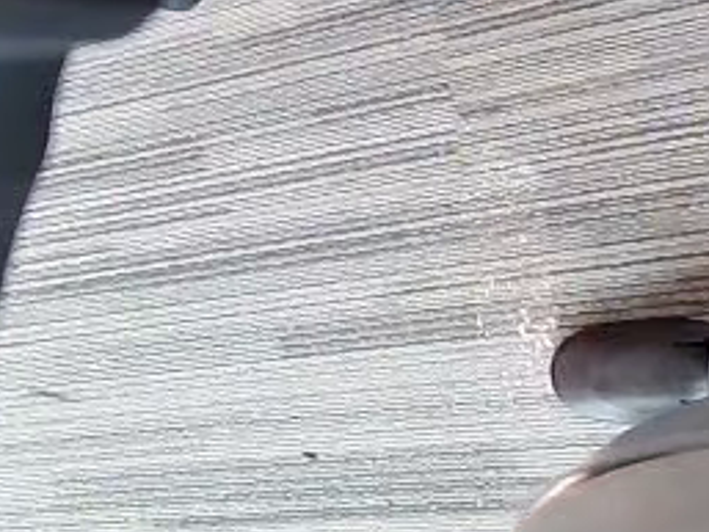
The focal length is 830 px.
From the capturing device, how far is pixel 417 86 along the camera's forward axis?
60.8 centimetres

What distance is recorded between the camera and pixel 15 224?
0.075 meters

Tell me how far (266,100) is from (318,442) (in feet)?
0.869

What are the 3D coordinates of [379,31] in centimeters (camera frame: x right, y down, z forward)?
(1.9, -17.8, 61.7)

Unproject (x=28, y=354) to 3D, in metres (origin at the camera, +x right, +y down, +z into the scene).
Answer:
(-0.283, 0.075, 0.729)

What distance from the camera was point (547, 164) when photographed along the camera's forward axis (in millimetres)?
581

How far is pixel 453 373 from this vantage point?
1.996 feet

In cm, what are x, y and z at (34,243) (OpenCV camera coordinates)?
(-28.2, -2.0, 72.7)

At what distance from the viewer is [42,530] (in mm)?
725

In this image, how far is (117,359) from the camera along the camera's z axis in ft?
2.293

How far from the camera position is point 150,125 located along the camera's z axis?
68.6 cm

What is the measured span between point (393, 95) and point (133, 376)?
12.30 inches

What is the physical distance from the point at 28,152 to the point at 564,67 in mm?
549

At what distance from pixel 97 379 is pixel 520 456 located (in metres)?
0.346

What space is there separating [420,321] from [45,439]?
34.6 centimetres

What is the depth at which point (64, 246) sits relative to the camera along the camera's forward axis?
71.6 centimetres

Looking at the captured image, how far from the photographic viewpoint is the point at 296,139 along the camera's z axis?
2.104ft

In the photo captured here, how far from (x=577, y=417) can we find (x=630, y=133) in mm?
194
